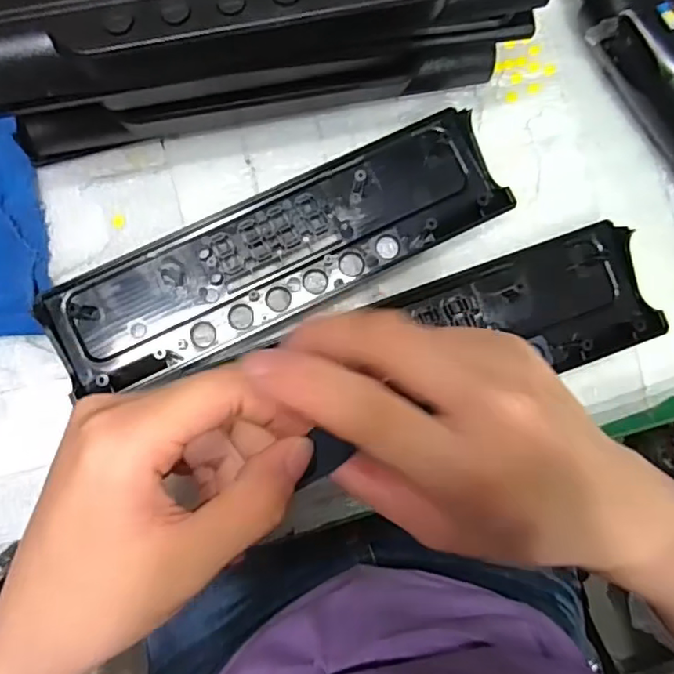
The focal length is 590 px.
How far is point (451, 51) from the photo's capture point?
0.31m

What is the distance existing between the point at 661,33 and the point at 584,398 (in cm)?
19.8

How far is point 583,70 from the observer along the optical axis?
336mm

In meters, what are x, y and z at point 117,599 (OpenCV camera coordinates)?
(-0.065, 0.078, 0.176)

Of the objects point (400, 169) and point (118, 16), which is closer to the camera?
point (118, 16)

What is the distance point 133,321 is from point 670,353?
295 millimetres

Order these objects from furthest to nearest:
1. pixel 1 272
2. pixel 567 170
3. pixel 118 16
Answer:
pixel 567 170
pixel 1 272
pixel 118 16

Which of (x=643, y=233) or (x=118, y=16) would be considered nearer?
(x=118, y=16)

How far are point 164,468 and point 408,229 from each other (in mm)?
196

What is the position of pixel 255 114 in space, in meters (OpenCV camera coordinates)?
(-0.046, -0.125, 0.332)

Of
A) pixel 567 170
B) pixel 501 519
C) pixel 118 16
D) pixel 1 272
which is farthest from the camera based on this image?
pixel 567 170

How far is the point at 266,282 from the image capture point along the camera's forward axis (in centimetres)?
31.5

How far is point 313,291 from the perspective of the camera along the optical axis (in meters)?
0.32

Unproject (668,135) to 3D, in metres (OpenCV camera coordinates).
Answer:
(0.182, -0.111, 0.324)

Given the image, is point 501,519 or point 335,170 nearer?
point 501,519

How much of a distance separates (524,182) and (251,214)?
0.508 feet

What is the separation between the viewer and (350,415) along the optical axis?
173 mm

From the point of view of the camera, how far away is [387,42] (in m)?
0.26

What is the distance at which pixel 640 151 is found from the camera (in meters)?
0.34

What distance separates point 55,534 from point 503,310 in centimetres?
24.3

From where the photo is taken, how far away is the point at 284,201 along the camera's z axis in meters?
0.32

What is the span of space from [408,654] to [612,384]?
209mm

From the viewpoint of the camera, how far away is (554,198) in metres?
0.34
